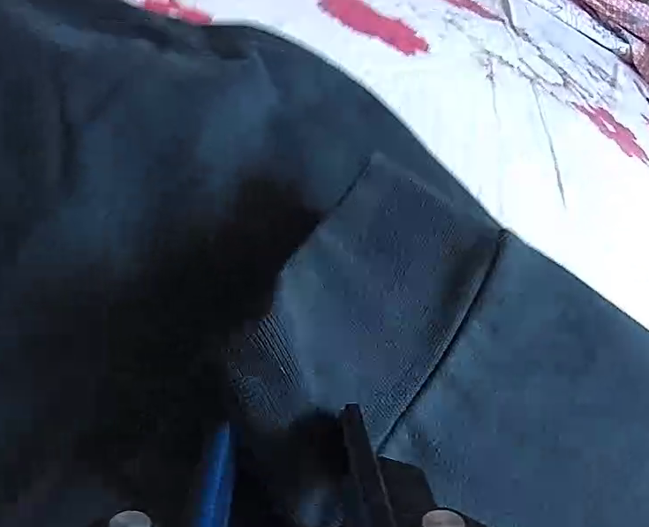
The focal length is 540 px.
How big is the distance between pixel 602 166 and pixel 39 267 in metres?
0.455

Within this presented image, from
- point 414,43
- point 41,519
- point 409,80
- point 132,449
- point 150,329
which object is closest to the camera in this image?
point 41,519

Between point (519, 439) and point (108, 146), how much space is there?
0.160 m

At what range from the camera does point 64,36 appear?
0.623ft

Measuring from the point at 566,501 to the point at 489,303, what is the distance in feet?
0.207

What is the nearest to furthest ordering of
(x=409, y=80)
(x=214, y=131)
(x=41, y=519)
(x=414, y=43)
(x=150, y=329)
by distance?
(x=41, y=519)
(x=150, y=329)
(x=214, y=131)
(x=409, y=80)
(x=414, y=43)

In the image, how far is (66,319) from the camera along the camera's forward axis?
0.142m

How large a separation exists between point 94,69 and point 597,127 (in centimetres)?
49.8

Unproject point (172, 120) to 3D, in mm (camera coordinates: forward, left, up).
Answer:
(191, 55, 53)

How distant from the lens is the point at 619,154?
48.8cm

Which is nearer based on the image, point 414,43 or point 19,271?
point 19,271

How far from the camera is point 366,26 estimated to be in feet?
1.336

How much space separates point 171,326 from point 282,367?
4.6cm

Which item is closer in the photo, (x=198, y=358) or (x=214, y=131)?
(x=198, y=358)

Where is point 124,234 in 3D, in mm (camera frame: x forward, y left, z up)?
(164, 63, 10)

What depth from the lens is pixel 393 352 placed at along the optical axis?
13.7 cm

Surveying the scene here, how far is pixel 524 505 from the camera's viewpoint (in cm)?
13.1

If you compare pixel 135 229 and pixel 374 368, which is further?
pixel 135 229

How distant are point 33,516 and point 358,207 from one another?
0.406ft

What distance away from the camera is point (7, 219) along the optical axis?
0.491 feet

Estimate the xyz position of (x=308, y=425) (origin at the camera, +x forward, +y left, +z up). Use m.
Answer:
(0.121, 0.003, -0.037)

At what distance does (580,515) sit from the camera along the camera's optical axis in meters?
0.134

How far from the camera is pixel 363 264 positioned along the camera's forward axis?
0.491ft
